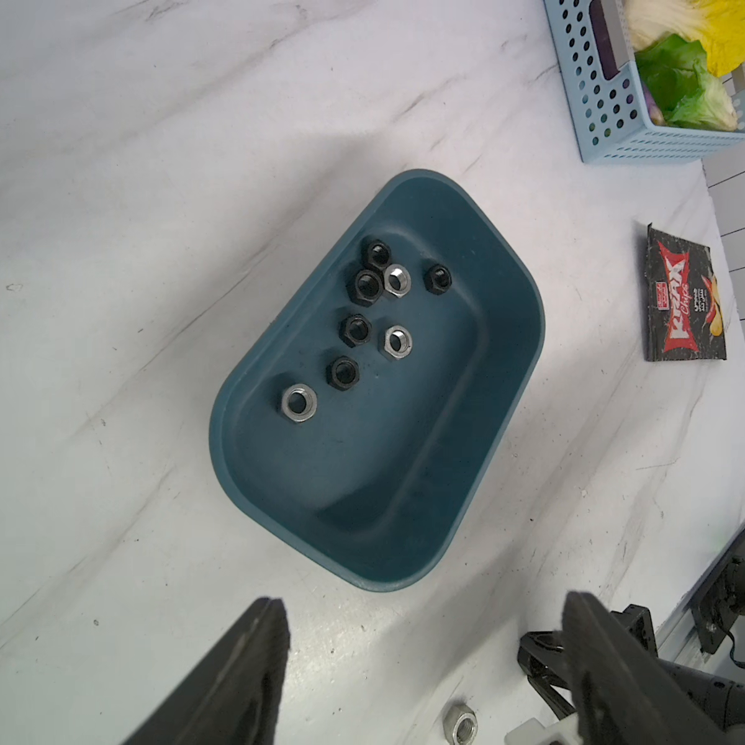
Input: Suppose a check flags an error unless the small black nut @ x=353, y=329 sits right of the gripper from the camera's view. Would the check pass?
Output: no
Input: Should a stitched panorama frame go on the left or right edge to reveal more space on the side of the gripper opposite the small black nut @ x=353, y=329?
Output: right
